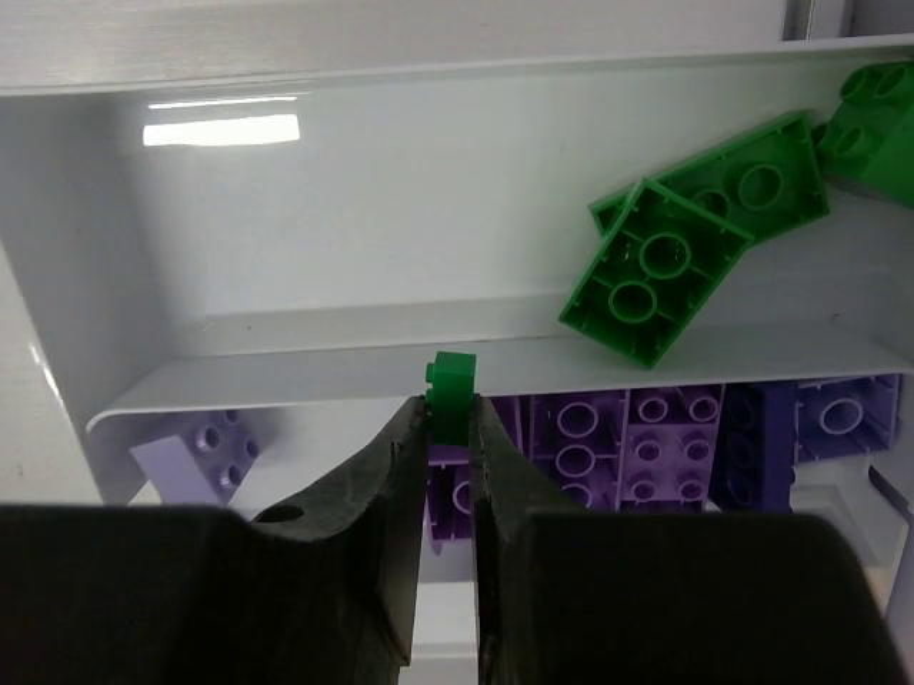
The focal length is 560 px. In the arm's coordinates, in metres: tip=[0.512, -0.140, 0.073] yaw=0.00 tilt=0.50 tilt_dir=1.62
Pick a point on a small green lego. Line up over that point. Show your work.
Small green lego: pixel (452, 371)
Going straight down, the gripper lands at: (448, 409)
Offset right in the picture ~ 0.002 m
Offset up in the picture ~ 0.014 m
Picture right, in the arm's axes = (cos(yaw), sin(yaw)) = (cos(0.00), sin(0.00)) = (1.000, 0.000)
Picture up, in the arm's axes = (-sin(yaw), cos(yaw)) = (0.000, 1.000)
Move = offset right * picture right + offset up * picture up = 0.002 * (1.000, 0.000) + 0.014 * (0.000, 1.000) = (0.002, 0.014) m
Goal = tip + move = (0.512, -0.140) + (0.002, 0.014) = (0.514, -0.126) m
Length of the move = sqrt(0.002**2 + 0.014**2) = 0.014 m
Lined up to begin with (within 0.02 m)? 0.014 < 0.02, so yes
